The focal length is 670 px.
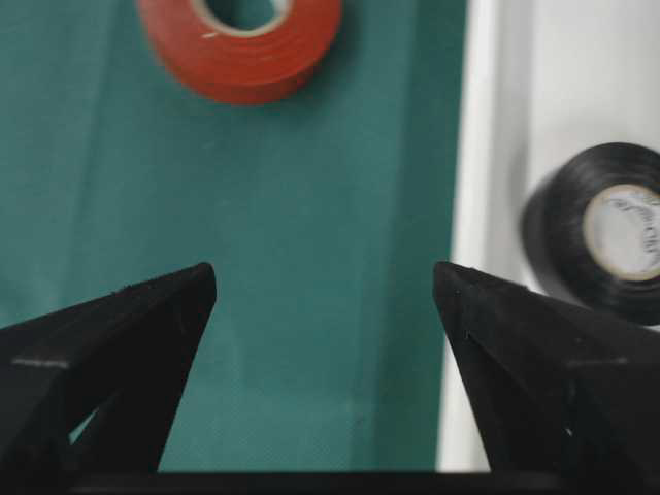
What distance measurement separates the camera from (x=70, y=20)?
10.05 inches

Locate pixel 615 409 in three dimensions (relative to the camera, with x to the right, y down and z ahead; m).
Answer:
(0.034, 0.018, 0.078)

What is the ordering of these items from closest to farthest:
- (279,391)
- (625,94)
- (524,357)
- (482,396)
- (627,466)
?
(627,466) → (524,357) → (482,396) → (279,391) → (625,94)

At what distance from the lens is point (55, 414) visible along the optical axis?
84 millimetres

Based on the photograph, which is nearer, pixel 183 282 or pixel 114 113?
pixel 183 282

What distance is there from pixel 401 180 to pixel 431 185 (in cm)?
1.2

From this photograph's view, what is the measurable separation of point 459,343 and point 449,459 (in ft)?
0.270

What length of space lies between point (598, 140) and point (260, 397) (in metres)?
0.173

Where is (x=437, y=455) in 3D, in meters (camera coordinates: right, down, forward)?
(0.041, 0.073, 0.245)

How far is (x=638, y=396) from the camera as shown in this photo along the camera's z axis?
80 millimetres

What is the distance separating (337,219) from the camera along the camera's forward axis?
10.11 inches

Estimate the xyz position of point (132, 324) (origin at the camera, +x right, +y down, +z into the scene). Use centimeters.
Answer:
(-3.1, 1.1, 10.8)

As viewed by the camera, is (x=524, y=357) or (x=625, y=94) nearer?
(x=524, y=357)

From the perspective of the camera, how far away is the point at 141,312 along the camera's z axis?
0.112 metres

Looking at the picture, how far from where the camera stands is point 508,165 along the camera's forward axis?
27.0 centimetres

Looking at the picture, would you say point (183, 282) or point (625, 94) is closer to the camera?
point (183, 282)

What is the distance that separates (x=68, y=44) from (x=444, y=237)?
0.530ft

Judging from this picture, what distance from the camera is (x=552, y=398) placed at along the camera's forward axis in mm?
92

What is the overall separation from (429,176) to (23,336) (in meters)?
0.192

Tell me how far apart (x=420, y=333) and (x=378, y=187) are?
0.193 ft

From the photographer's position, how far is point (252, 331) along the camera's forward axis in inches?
9.61

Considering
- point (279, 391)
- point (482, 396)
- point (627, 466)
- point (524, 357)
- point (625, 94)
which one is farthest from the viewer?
point (625, 94)

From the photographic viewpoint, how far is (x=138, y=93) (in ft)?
0.834
